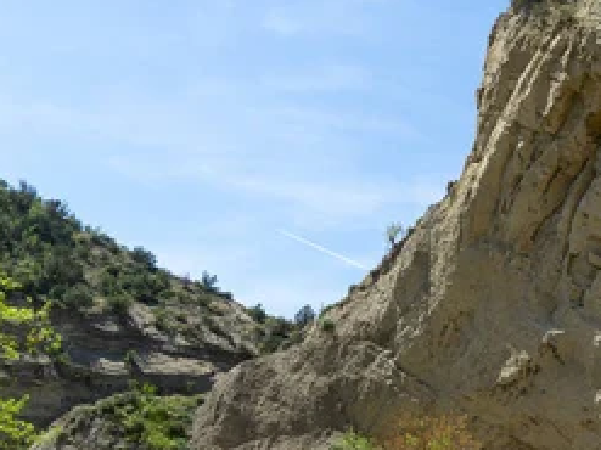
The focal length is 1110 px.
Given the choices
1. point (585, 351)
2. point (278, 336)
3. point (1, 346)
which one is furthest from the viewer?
point (278, 336)

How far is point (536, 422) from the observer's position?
3067 cm

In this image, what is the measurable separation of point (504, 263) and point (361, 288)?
25.8ft

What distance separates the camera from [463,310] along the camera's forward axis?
3349 centimetres

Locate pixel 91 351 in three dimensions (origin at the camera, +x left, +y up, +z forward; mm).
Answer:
(10890, -6697, 59623)

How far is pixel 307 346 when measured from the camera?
1512 inches

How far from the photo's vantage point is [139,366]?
59.2 metres

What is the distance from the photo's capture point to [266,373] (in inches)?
1558

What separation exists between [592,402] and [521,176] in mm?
7427

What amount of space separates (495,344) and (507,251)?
282cm

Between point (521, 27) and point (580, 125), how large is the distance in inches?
161

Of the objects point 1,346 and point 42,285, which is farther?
point 42,285

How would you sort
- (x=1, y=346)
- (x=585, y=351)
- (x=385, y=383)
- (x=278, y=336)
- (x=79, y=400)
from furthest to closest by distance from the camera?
(x=278, y=336), (x=79, y=400), (x=385, y=383), (x=585, y=351), (x=1, y=346)

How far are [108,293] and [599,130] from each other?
38.1 metres

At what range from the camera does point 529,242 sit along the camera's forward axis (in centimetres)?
3245

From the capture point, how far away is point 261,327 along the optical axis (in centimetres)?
7102

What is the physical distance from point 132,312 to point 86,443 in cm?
2247

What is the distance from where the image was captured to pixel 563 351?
30242 mm

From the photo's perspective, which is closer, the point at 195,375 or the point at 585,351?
the point at 585,351

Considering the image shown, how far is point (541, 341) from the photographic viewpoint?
30.8 m

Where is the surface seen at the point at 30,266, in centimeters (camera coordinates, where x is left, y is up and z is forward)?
(1450, -231, 6220)

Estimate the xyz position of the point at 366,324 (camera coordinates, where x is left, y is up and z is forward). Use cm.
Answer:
(-218, -329, 3643)

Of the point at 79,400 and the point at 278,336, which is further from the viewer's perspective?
the point at 278,336
